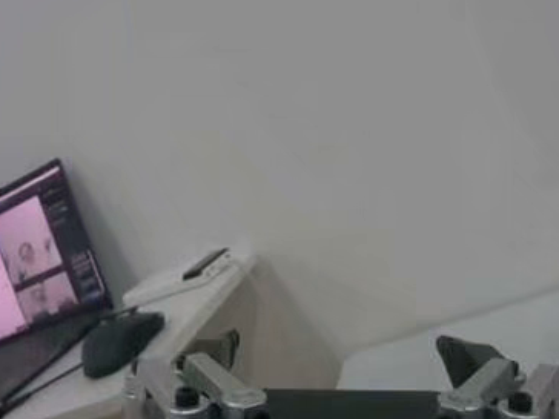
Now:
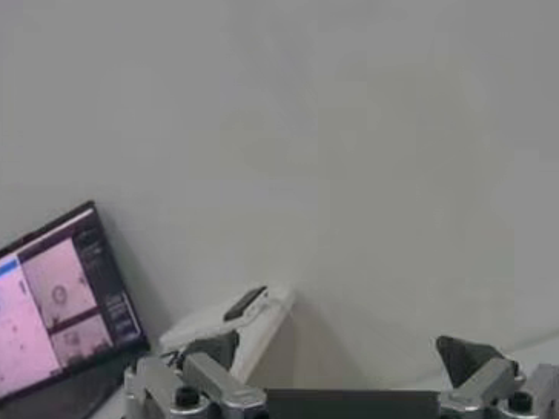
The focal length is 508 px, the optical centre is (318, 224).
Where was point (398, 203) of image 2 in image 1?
[358, 170]
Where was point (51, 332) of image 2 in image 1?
[18, 288]
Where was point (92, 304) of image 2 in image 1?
[58, 262]
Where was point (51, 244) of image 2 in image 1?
[18, 201]
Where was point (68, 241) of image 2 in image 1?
[35, 199]
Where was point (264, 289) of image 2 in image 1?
[226, 251]
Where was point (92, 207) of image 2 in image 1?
[59, 166]
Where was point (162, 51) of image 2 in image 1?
[130, 10]
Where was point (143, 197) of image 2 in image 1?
[110, 156]
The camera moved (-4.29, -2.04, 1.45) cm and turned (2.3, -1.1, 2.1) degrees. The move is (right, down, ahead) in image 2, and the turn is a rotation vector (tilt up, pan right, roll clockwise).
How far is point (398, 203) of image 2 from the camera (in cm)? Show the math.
Same point in image 1: (358, 170)
Lens distortion: small
With the camera's turn undone = (358, 170) rotated by (-2.3, 1.1, -2.1) degrees = (366, 189)
Parallax in x = 366 − 398 = -32 px
Pixels from centre = 366 − 318 = 48 px
Depth = (focal length × move right − pixels from centre × move ahead) / parallax = (508 × (-4.29) − 48 × 1.45) / (-32) = (-2179.32 − 69.6) / (-32) = -2248.92 / (-32) = 70.3 cm
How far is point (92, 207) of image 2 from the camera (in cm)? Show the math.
Same point in image 1: (59, 166)
Lens distortion: small
With the camera's turn undone = (59, 166) rotated by (-2.3, 1.1, -2.1) degrees = (70, 196)
Parallax in x = 70 − 92 = -22 px
Pixels from centre = 70 − 318 = -248 px
Depth = (focal length × move right − pixels from centre × move ahead) / parallax = (508 × (-4.29) − (-248) × 1.45) / (-22) = (-2179.32 − (-359.6)) / (-22) = -1819.72 / (-22) = 82.7 cm
